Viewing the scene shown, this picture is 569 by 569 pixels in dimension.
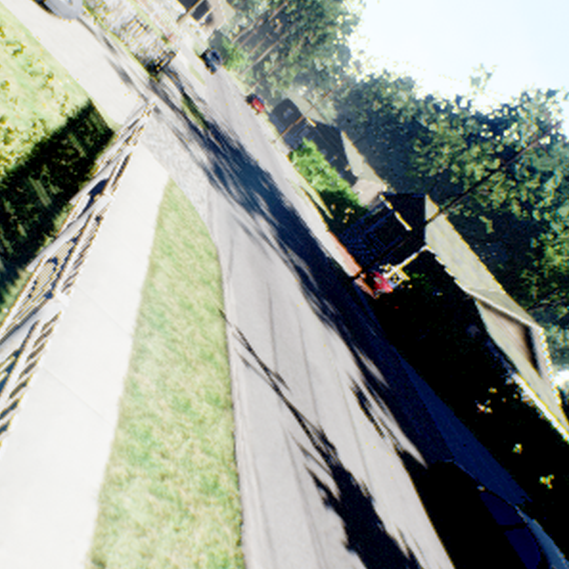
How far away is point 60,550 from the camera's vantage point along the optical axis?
4.33 meters

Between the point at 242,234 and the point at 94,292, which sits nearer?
the point at 94,292

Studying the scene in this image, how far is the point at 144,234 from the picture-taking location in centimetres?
1040

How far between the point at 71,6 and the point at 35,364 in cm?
1540

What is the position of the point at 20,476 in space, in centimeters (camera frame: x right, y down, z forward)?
(-201, 144, 442)

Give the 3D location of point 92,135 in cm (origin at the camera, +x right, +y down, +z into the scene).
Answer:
(-393, -306, 1186)

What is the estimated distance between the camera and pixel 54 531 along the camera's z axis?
14.4 feet

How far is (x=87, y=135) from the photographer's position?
11.6 metres

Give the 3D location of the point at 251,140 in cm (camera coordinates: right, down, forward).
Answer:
(-254, -1021, 4290)

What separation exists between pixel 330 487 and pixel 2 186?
6.91 m

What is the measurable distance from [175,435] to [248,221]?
45.7 feet

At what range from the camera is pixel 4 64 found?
33.8 feet

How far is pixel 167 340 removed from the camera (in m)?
8.33

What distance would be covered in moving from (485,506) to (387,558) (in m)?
5.25

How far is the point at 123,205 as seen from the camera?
34.3 feet

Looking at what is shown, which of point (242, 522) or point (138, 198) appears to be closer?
point (242, 522)

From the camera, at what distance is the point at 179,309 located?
9458 millimetres

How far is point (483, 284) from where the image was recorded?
48225 millimetres

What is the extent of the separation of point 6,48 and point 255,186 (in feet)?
56.9

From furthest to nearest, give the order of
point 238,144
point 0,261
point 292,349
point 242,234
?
point 238,144, point 242,234, point 292,349, point 0,261

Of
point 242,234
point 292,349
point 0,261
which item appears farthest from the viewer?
point 242,234

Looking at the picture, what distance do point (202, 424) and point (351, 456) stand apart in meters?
5.62

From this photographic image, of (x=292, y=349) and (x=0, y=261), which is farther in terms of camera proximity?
(x=292, y=349)
